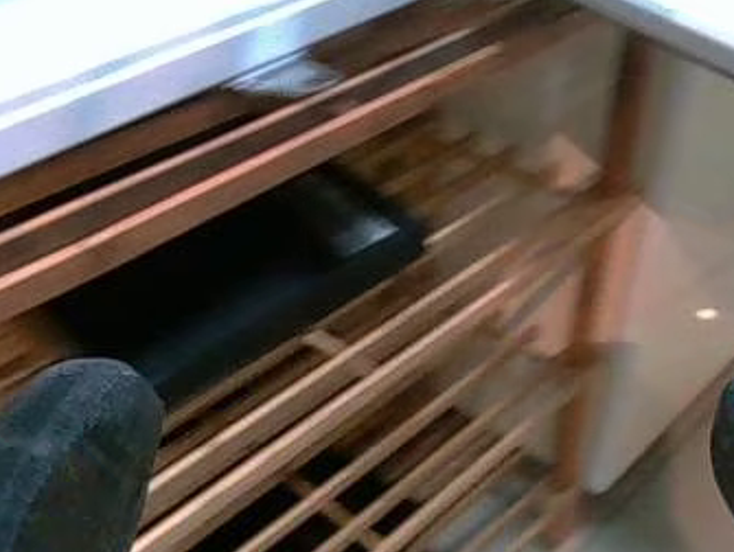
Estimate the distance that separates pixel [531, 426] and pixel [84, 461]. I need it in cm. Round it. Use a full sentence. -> The vector from pixel [531, 426] to pixel [84, 461] has a length of 74 cm.
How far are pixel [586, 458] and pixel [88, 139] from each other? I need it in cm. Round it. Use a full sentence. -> Pixel [586, 458] and pixel [88, 139] are 65 cm apart.
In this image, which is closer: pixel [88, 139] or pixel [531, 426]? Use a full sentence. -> From the camera's viewpoint, the closer of pixel [88, 139] and pixel [531, 426] is pixel [88, 139].
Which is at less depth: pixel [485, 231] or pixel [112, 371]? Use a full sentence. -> Comparing how far pixel [485, 231] and pixel [112, 371] are from the camera, the nearer is pixel [112, 371].
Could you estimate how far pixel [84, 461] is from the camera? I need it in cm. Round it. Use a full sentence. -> From the look of it, pixel [84, 461] is 8 cm from the camera.
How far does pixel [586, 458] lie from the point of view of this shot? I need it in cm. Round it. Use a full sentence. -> The camera is separated from pixel [586, 458] by 88 cm.
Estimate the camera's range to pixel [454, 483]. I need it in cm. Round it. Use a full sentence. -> Measured from the camera, pixel [454, 483] is 73 cm away.
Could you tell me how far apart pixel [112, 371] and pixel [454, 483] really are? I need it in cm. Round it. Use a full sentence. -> Measured point to point, pixel [112, 371] and pixel [454, 483] are 67 cm apart.
